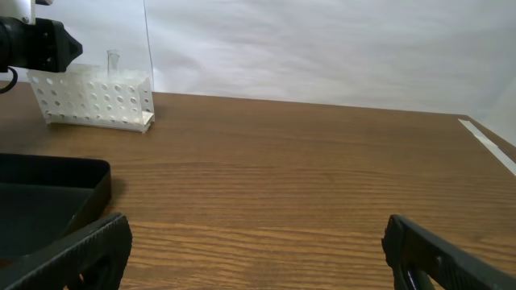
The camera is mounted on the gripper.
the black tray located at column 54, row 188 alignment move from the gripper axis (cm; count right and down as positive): [-26, 13]
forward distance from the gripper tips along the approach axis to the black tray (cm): 19
